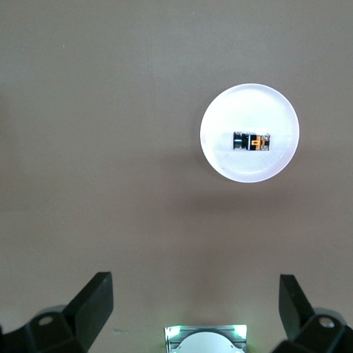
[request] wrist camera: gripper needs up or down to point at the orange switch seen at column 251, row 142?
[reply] up
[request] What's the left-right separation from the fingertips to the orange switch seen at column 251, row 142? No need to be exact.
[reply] right: 8 centimeters
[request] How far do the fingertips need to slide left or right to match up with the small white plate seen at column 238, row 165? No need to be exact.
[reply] right: 6 centimeters
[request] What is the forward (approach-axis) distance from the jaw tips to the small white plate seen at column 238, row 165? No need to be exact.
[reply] 41 centimeters
